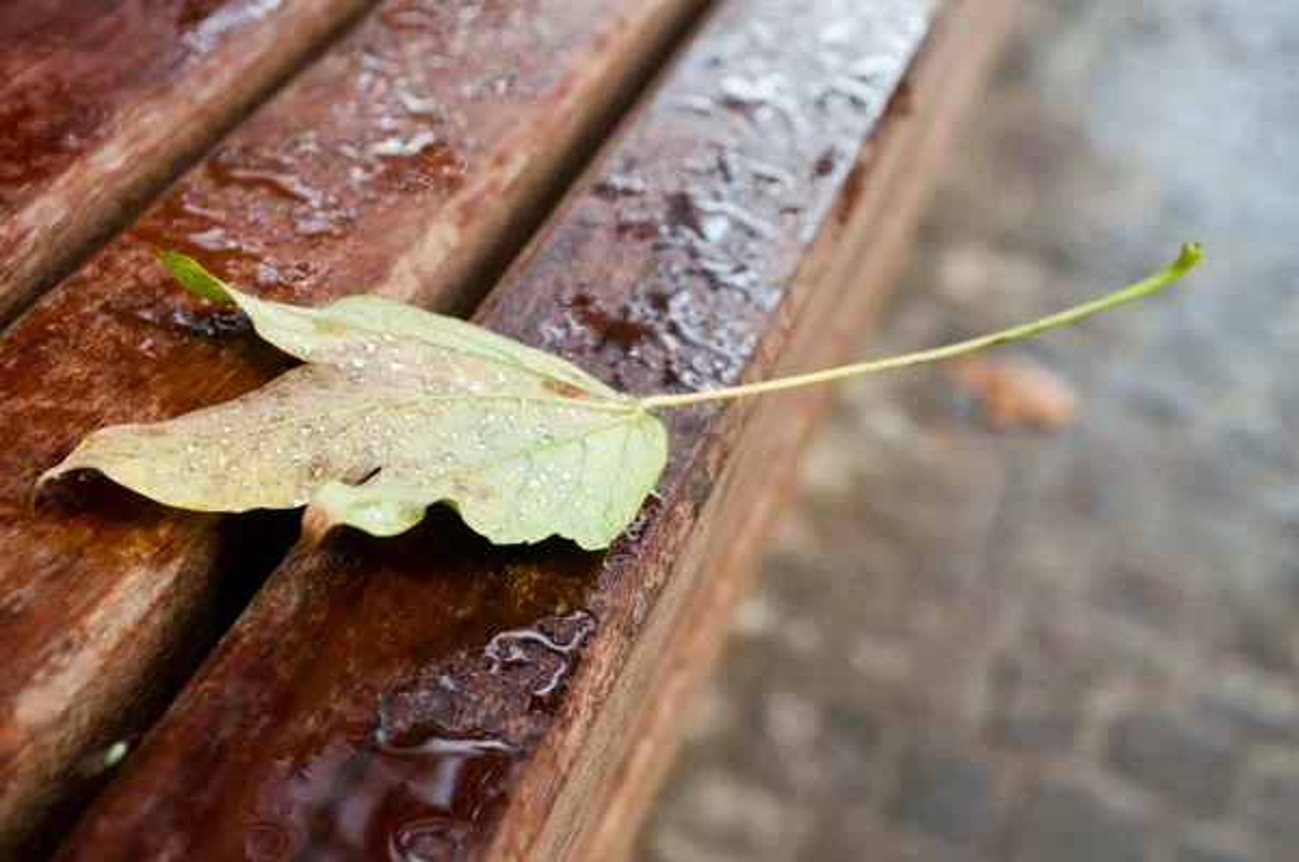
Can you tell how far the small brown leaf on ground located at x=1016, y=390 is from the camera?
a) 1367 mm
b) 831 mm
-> a) 1367 mm
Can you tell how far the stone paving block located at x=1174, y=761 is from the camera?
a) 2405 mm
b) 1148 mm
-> b) 1148 mm
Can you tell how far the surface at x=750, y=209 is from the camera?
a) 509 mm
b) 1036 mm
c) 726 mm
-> c) 726 mm
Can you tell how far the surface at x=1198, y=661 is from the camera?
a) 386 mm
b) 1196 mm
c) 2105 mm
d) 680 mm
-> b) 1196 mm
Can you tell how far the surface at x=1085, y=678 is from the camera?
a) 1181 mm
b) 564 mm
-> a) 1181 mm
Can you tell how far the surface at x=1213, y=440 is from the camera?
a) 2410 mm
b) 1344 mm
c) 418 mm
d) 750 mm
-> b) 1344 mm
